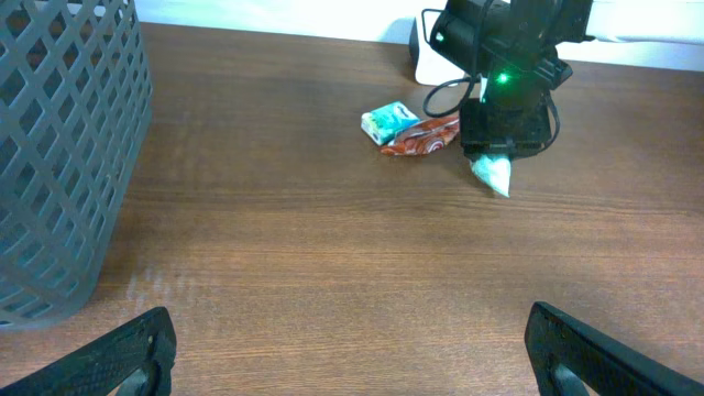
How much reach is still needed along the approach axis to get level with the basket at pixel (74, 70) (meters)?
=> 0.221
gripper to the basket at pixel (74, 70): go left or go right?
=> left
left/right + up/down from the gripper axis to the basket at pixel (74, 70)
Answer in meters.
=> left: 0.218 / up: 0.040
